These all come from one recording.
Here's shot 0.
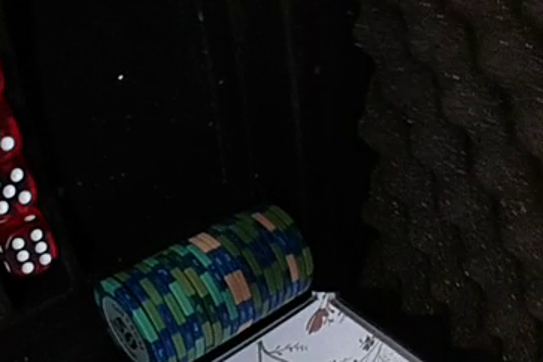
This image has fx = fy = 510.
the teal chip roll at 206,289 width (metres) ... 0.035
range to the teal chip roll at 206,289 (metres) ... 0.159
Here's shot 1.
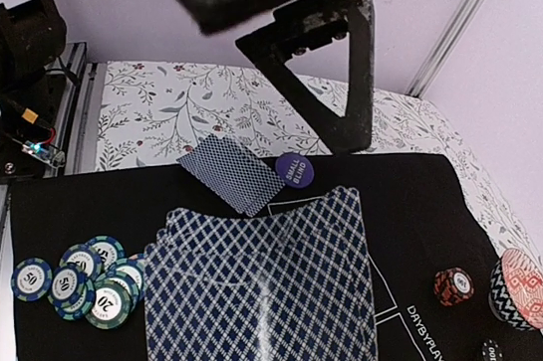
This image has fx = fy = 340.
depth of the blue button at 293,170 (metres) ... 0.381
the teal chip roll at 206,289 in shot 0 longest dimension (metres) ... 0.074
